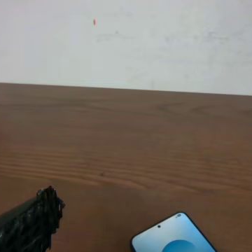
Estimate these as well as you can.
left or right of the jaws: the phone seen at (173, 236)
Right.
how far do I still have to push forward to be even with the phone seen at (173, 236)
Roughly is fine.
4 inches.
